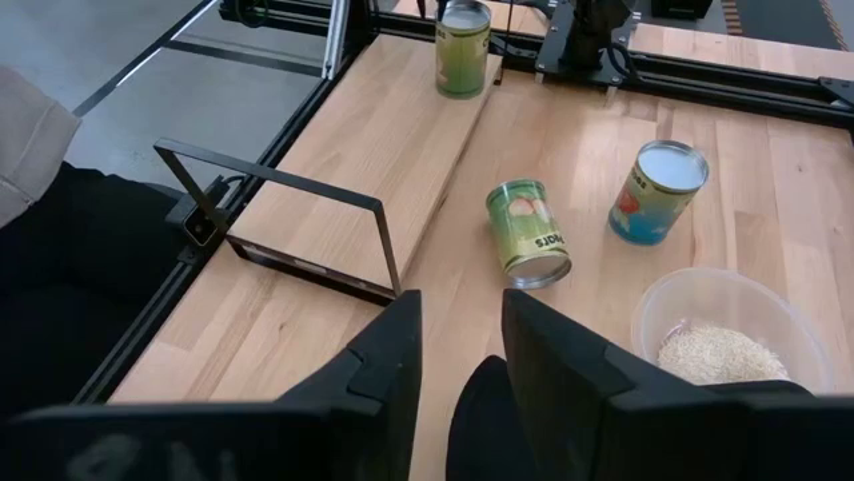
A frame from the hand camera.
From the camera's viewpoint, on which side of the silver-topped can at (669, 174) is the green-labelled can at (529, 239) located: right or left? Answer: Left
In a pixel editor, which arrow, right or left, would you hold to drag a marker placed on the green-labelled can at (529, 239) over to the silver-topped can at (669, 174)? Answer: Right
